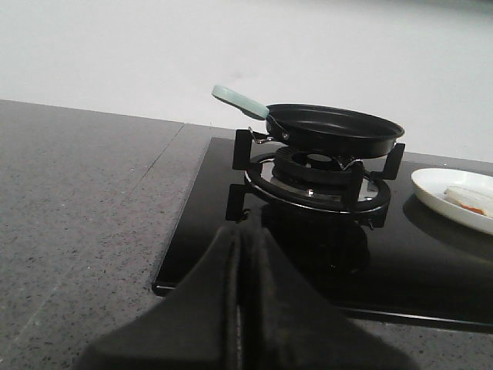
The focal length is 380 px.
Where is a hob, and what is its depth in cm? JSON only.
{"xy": [204, 239], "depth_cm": 31.8}
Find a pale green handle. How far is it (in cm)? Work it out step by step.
Location: (240, 101)
Endpoints: (212, 90), (267, 116)
Apparent size = sqrt((267 - 212)**2 + (116 - 90)**2) = 61 px
True size ~ 6.1 cm
Depth = focal length * true size / apparent size = 380 * 6.1 / 61 = 38.0 cm
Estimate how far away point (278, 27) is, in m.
0.67
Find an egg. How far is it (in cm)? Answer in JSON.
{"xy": [470, 197], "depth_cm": 45.9}
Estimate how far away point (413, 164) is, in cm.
64.1
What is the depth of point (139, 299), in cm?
24.2
